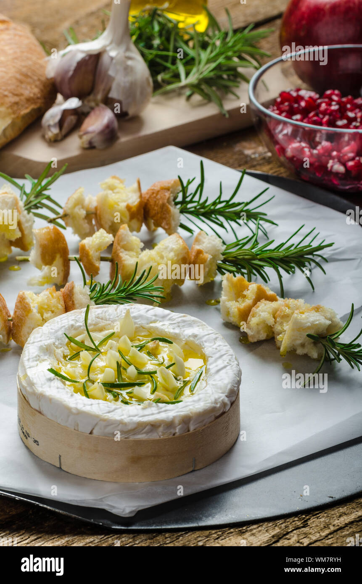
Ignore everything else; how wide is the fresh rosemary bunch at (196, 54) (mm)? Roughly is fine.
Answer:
107 mm
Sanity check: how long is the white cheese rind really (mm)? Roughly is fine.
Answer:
112 mm
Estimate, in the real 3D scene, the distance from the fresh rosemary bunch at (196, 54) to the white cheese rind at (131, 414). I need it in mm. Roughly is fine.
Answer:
405 mm
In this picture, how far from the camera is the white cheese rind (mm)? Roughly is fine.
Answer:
456 mm
